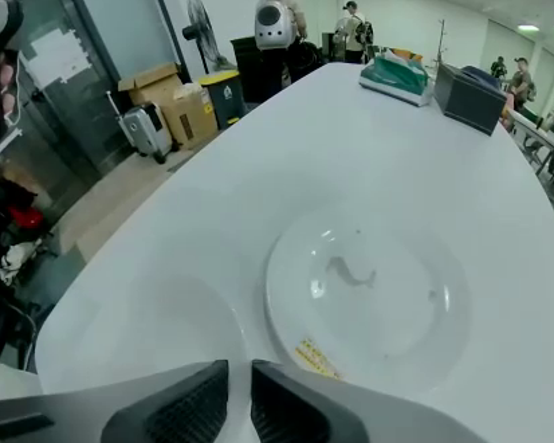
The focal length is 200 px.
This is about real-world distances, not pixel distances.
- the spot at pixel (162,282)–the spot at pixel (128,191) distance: 1.90 m.
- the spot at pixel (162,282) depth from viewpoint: 0.16 m.
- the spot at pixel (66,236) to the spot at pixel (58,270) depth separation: 0.23 m.
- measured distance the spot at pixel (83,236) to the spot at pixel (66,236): 0.31 m.
